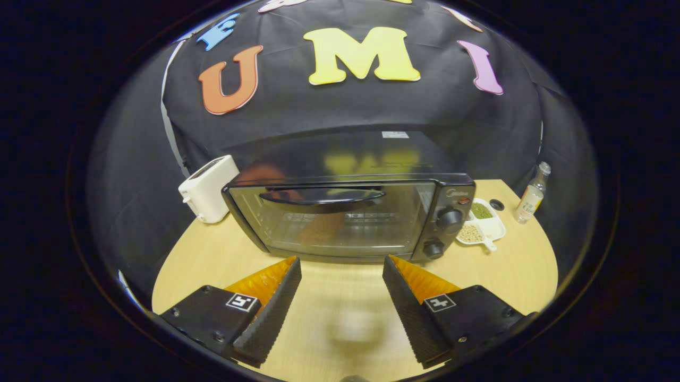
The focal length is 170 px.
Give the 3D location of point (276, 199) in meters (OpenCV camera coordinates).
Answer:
(-0.074, 0.008, 0.176)

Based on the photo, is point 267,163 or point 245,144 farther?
point 245,144

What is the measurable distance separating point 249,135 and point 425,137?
0.555 m

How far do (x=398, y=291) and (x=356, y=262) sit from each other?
0.211m

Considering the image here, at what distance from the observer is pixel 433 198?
16.7 centimetres

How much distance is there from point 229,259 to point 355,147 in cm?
39.0

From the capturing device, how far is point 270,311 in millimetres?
64

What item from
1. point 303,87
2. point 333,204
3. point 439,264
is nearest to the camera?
point 333,204

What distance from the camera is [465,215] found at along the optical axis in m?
0.170

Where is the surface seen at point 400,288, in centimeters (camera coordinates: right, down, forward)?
(3.8, 7.5, 9.6)

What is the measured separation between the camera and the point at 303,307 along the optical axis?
0.695ft

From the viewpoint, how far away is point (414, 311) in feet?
0.219

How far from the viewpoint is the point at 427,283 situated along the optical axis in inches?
3.65

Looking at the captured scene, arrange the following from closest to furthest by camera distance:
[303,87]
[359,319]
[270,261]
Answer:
[359,319]
[270,261]
[303,87]

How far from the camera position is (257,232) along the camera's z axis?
252mm

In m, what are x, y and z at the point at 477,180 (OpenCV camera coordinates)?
(0.475, -0.053, 0.471)

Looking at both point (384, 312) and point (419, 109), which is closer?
point (384, 312)

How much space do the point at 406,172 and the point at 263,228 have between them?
0.229m

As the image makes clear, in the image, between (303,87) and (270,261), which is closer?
(270,261)

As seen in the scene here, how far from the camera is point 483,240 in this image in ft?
0.859

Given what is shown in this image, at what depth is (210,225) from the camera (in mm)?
418

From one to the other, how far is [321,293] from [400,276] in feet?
0.650

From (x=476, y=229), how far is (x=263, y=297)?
16.15 inches
